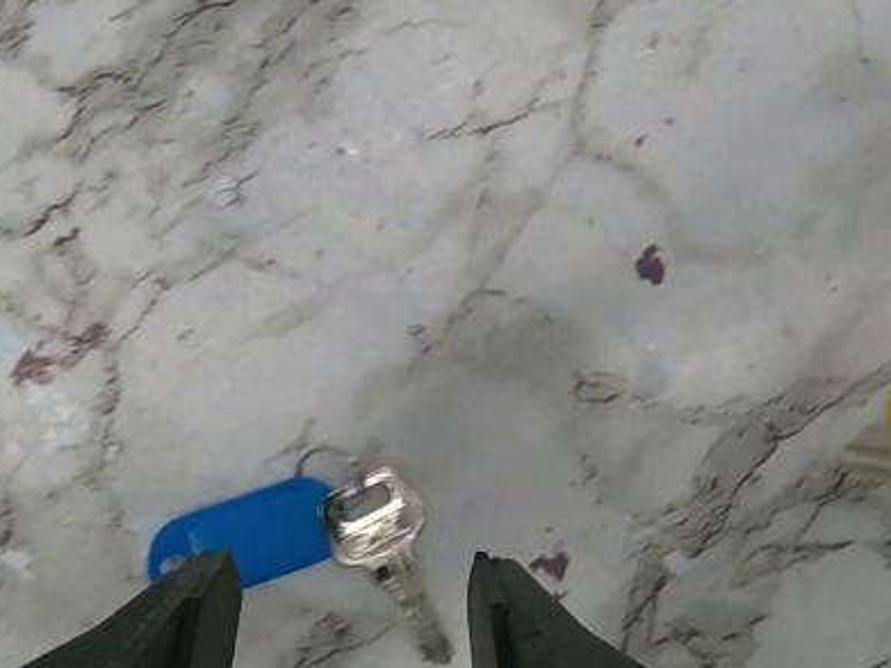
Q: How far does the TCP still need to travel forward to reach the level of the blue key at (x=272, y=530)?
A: about 4.5 cm
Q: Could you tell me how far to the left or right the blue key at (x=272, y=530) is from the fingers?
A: 2.2 cm left
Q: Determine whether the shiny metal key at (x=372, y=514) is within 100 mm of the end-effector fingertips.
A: yes
